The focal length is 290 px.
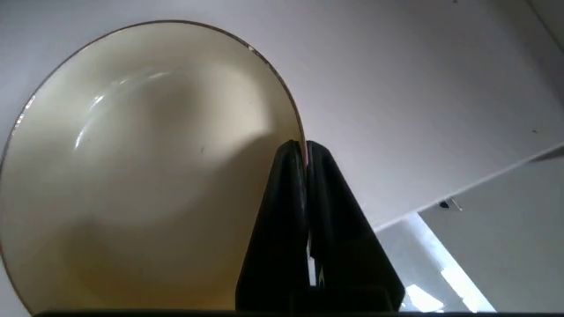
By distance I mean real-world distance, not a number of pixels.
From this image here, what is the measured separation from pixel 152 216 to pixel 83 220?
0.036 m

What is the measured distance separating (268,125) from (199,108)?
0.042m

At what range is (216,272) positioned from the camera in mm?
144

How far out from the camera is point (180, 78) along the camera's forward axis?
0.162m

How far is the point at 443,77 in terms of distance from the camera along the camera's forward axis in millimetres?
149

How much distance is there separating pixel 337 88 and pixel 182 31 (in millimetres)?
86

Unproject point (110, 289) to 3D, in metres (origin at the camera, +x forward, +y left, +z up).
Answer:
(0.139, 0.083, -0.065)

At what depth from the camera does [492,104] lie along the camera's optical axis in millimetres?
142

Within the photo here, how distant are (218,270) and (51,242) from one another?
0.082 meters

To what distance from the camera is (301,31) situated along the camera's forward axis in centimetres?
16.7

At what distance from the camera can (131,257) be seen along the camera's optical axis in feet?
0.492

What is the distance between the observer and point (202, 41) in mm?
148

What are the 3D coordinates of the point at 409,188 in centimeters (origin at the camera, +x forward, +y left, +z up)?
(14.3, -6.5, -1.6)

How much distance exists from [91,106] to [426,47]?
18.6 centimetres

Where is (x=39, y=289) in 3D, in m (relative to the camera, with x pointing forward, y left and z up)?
(0.127, 0.107, -0.059)

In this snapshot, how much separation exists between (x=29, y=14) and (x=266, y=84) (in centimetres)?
18.2

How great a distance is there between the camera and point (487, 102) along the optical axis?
14.3cm

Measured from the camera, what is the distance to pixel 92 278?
0.140 meters
